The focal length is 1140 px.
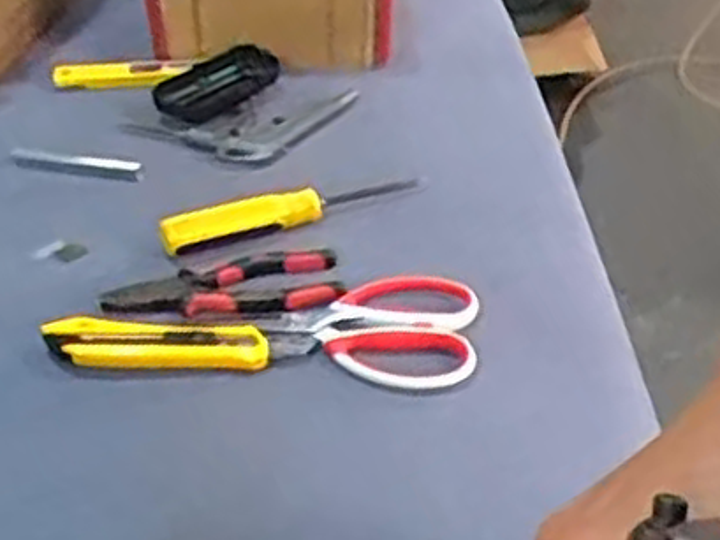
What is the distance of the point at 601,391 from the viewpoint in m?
0.69

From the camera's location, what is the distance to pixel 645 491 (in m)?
0.28

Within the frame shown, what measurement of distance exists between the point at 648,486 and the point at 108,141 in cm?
72.4

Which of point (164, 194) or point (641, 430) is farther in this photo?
point (164, 194)

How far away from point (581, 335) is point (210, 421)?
242 millimetres

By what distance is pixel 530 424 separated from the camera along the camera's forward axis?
0.68 metres

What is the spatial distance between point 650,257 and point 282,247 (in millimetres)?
1311

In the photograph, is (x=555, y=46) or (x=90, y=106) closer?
(x=90, y=106)

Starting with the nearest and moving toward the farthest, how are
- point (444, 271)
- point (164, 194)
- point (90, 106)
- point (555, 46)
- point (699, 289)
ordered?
point (444, 271) → point (164, 194) → point (90, 106) → point (699, 289) → point (555, 46)

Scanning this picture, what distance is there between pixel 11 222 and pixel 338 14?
13.26 inches

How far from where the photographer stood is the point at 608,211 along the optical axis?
2.16 metres

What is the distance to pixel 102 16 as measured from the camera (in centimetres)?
110.6

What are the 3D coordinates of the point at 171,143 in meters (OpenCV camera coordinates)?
(-0.151, -0.102, 0.928)

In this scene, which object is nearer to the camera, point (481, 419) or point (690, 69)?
point (481, 419)

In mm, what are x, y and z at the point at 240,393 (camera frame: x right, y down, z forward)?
(-73, 75, 705)

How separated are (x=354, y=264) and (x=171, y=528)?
237 millimetres

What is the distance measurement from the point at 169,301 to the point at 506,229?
24.8 cm

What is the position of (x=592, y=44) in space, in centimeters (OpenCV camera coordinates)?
(50.2, -48.7, 244.7)

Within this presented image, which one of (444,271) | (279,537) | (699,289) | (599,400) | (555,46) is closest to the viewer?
(279,537)

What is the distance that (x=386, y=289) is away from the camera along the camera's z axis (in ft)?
2.52

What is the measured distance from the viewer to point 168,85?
0.97m

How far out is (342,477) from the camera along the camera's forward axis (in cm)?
66.0

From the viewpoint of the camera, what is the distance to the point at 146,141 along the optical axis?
92.6cm
